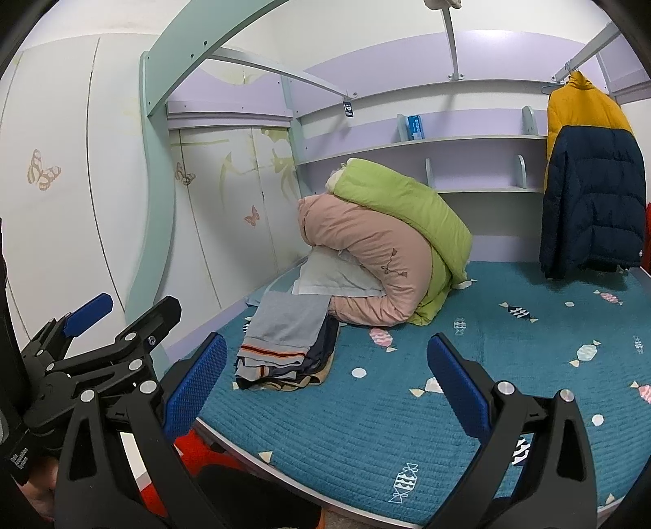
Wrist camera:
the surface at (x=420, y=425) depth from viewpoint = 0.446 m
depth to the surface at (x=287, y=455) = 0.430 m
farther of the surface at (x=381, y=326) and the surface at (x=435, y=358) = the surface at (x=381, y=326)
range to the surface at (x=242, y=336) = 0.900 m
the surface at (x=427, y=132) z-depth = 1.001 m
